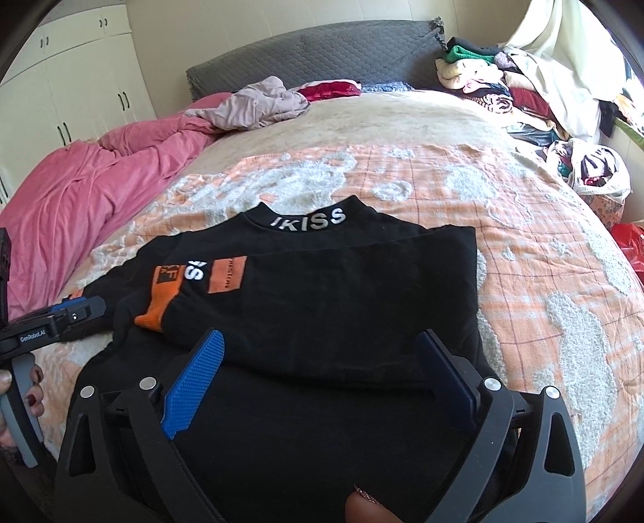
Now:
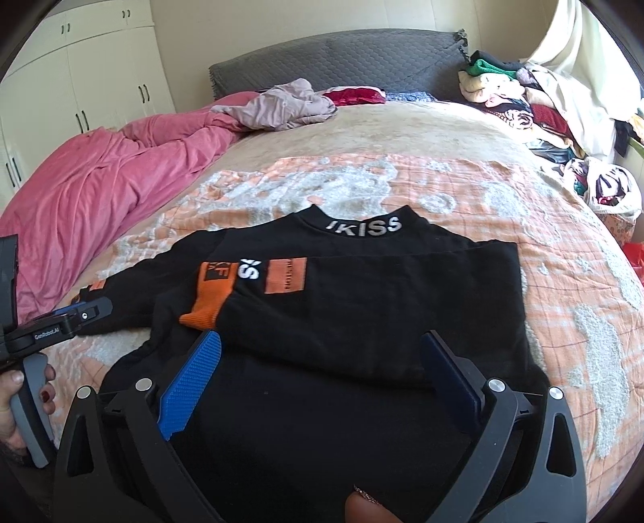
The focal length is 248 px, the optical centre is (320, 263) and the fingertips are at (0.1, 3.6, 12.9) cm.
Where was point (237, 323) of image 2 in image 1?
[178, 322]
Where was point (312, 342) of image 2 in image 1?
[237, 339]
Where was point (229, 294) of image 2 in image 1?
[175, 295]
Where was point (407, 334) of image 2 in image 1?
[335, 331]
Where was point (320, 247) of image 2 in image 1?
[262, 244]
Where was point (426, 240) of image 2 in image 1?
[370, 230]
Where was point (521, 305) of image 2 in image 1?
[474, 296]
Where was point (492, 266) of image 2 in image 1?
[441, 253]
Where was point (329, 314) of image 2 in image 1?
[257, 311]
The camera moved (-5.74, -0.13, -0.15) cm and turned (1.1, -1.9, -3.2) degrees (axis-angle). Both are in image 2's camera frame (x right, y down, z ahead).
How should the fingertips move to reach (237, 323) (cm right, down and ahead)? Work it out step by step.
In image 1: (178, 322)
Lens distortion: too large to triangulate
Depth: about 20.0 cm
Right of the camera: about -7.1 cm
Down from the camera: about 5.1 cm
Offset = (right, down, depth) - fingertips = (-7.1, 5.1, 20.0) - (0.1, 3.6, 12.9) = (-7.2, 1.5, 7.1) cm
Is that point where the fingertips would close? no
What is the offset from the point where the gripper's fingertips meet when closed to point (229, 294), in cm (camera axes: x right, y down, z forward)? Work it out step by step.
In image 1: (175, 295)
Lens distortion: too large to triangulate
Depth: about 23.7 cm
Right of the camera: about -9.2 cm
Down from the camera: about 3.1 cm
Offset = (right, down, depth) - fingertips = (-9.2, 3.1, 23.7) - (0.1, 3.6, 12.9) = (-9.3, -0.5, 10.8) cm
Is that point where the fingertips would close? no
